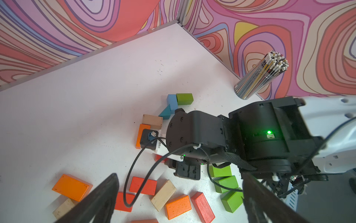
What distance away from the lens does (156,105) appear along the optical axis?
42.6cm

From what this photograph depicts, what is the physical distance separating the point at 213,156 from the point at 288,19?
1.968 ft

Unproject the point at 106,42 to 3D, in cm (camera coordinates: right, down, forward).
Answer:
(-28.1, -24.2, 48.1)

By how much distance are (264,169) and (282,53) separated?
0.585 m

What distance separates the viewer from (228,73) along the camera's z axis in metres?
0.617

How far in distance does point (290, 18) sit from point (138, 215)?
757 mm

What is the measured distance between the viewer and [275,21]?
484 mm

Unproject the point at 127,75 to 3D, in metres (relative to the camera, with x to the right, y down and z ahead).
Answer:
(-0.181, -0.115, 0.446)

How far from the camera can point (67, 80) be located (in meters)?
0.375

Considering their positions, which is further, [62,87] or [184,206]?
[62,87]

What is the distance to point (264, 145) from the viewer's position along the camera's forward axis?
14.1cm

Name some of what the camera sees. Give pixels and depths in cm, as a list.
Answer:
- teal wedge (165, 113): 39.3 cm
- light blue brick (172, 100): 41.7 cm
- single green brick (184, 98): 43.5 cm

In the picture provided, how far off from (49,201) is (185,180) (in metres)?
0.301

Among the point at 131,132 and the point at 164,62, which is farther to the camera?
the point at 164,62

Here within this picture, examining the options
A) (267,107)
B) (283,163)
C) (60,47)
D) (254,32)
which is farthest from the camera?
(254,32)

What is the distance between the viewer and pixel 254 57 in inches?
23.62

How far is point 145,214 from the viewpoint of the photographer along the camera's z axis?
293 millimetres

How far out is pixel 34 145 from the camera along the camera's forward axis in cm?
28.8
